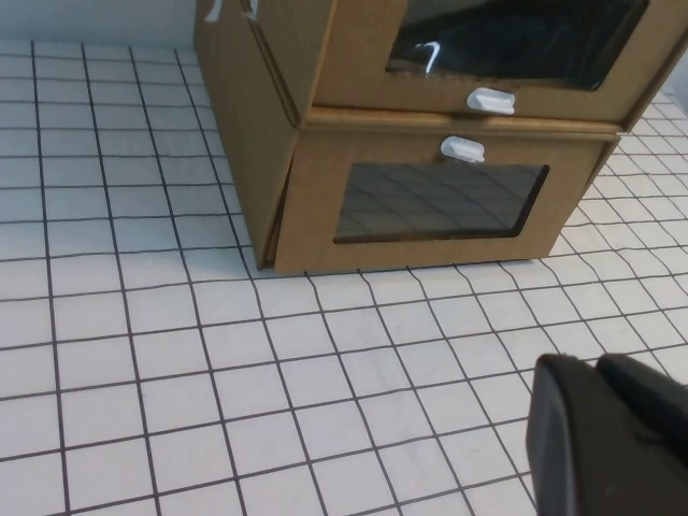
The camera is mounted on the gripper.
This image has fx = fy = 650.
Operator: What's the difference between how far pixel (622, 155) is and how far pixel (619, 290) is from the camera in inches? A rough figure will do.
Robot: 7 inches
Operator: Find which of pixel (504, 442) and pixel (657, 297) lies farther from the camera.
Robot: Pixel (657, 297)
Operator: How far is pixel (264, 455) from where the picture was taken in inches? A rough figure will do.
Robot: 16 inches
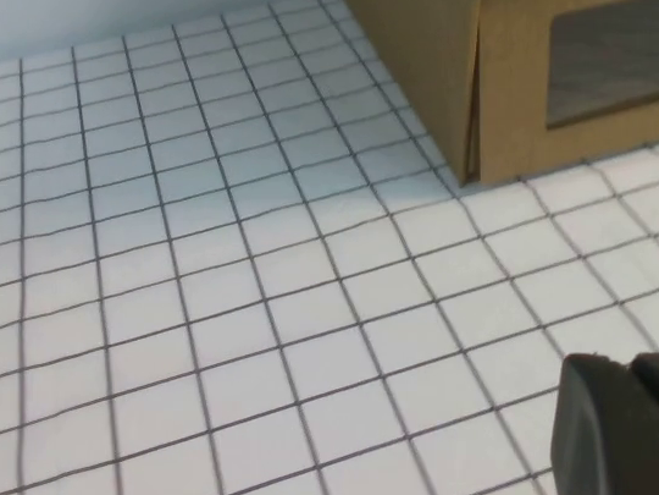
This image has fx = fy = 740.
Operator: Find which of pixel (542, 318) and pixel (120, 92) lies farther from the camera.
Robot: Pixel (120, 92)
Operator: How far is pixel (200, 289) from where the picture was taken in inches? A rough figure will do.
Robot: 18 inches
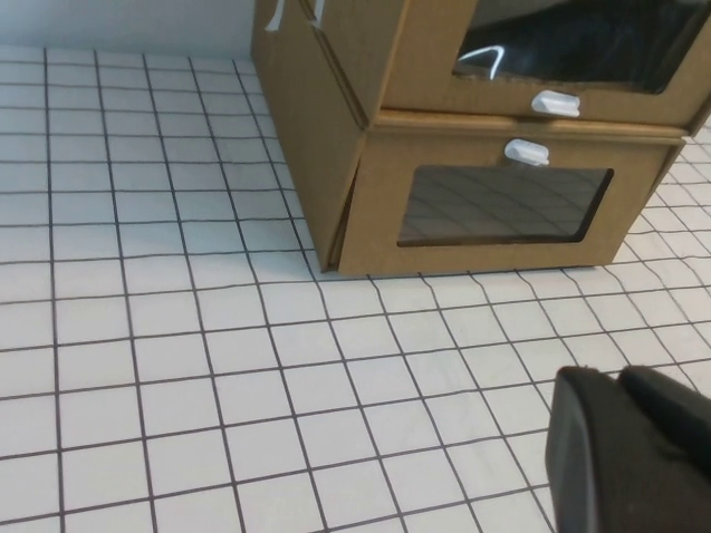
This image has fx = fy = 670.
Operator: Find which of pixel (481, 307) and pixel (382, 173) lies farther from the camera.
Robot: Pixel (481, 307)
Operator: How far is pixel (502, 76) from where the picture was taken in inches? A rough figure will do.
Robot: 18 inches
